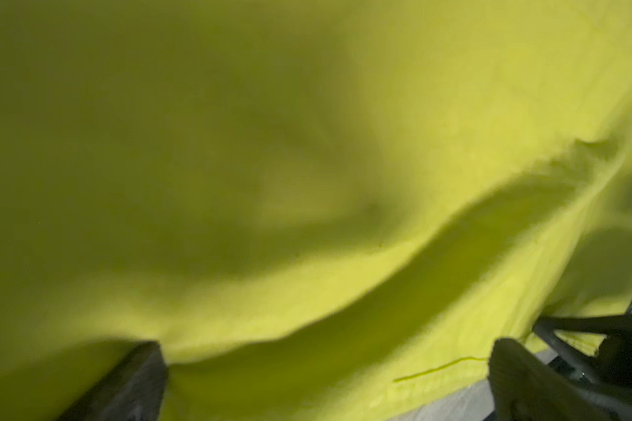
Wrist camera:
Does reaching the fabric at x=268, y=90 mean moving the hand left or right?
left
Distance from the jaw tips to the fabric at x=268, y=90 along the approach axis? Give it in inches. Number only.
1.0
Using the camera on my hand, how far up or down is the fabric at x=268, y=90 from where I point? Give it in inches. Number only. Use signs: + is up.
2.5
